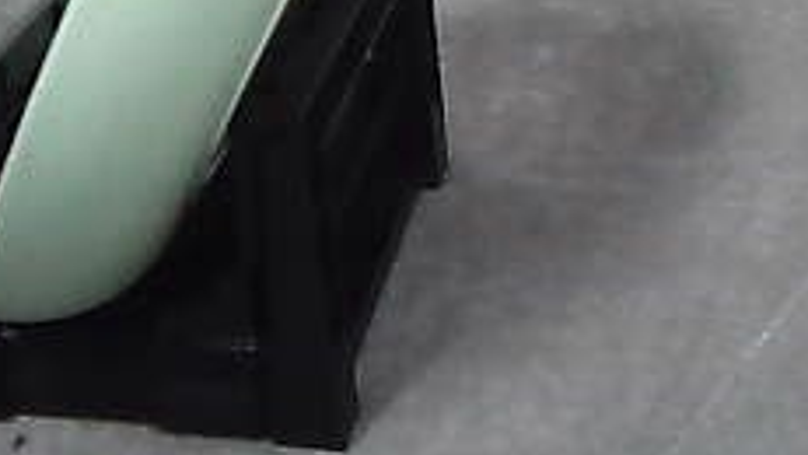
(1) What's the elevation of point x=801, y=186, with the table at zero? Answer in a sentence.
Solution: It's 0 cm up.
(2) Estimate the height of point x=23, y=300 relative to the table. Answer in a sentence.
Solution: Its height is 5 cm.
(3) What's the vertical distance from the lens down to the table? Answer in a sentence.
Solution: It's 22 cm up.
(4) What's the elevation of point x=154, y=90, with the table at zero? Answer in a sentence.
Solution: Its height is 10 cm.
